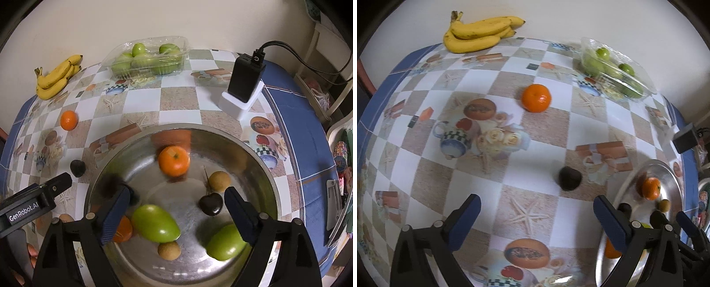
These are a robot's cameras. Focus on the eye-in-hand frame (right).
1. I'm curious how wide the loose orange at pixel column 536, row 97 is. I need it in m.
About 0.041 metres.
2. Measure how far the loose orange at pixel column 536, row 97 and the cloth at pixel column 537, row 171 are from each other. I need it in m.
About 0.091 metres.
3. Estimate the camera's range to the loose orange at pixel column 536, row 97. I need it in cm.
About 16.0 centimetres.
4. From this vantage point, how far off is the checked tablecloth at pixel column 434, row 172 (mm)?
About 144 millimetres.
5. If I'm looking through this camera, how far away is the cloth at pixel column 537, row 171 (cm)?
About 16.1 centimetres.
